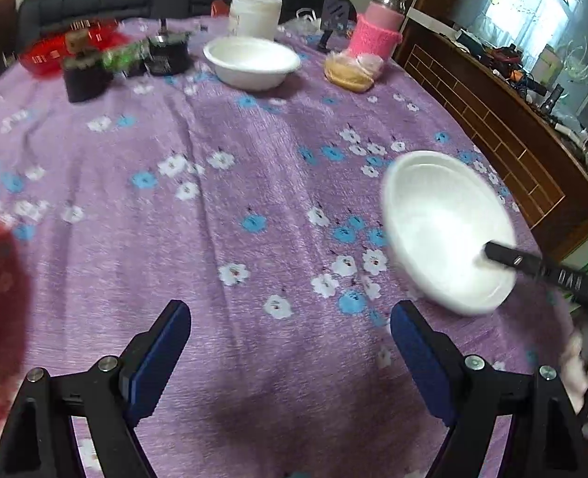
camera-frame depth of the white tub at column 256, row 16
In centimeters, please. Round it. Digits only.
34

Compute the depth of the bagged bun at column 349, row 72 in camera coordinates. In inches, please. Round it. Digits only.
15

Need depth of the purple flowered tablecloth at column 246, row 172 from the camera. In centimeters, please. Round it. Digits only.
25

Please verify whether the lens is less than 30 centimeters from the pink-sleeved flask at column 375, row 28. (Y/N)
N

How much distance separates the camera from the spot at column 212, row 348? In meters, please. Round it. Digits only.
0.16

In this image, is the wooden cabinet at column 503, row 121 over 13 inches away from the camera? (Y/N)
Y

